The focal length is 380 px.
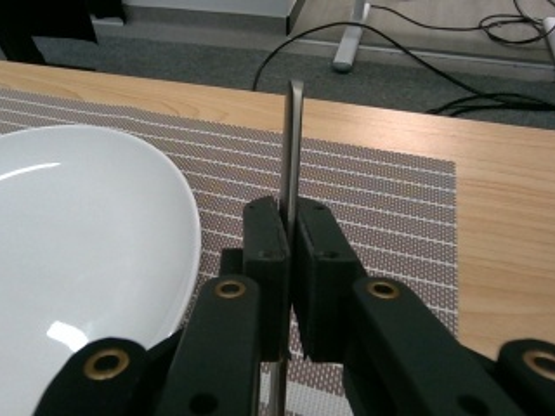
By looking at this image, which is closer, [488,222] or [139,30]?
[488,222]

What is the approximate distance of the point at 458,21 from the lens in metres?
1.640

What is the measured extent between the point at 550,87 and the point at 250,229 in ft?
5.440

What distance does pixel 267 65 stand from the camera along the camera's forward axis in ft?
4.989

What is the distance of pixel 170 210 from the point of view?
201 millimetres

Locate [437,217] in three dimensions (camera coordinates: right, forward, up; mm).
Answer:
(87, 213, -5)

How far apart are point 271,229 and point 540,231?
183 mm

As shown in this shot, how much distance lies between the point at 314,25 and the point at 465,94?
0.702 m

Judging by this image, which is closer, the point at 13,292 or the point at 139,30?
the point at 13,292

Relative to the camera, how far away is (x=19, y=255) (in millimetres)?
193

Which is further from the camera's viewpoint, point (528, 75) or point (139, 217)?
point (528, 75)

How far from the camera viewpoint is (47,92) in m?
0.294

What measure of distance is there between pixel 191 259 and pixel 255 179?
74mm

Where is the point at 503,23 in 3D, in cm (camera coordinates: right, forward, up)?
(93.0, 161.4, 76.4)

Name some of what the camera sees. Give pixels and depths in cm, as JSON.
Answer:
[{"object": "plate", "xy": [14, 260], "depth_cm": 19.1}]

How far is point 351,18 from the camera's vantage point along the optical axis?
1.626m

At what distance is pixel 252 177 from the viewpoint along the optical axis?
0.232 metres

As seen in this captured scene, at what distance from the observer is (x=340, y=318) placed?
0.077m
